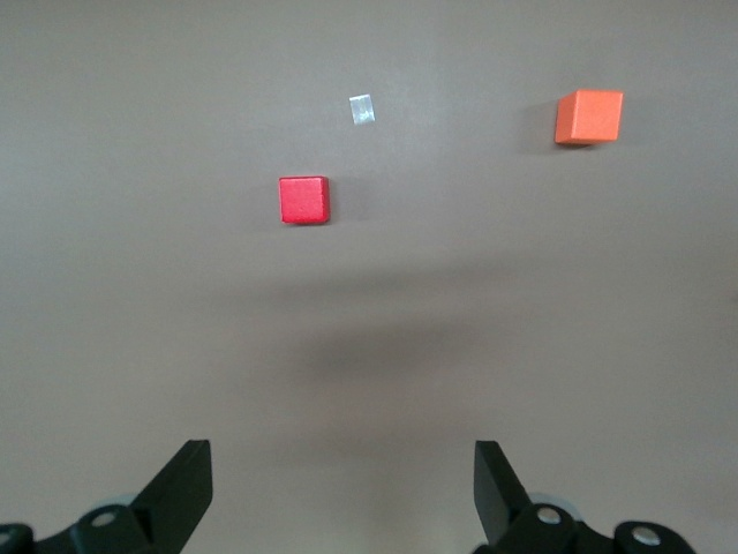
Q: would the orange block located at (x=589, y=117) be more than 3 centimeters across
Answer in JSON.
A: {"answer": true}
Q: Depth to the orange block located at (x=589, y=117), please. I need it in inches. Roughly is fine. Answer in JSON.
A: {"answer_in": 18}
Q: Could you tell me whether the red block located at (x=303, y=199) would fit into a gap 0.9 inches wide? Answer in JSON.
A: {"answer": false}
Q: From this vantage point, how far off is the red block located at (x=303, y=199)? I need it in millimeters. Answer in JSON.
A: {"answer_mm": 488}
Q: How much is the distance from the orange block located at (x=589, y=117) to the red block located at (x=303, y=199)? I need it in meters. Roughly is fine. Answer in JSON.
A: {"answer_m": 0.32}
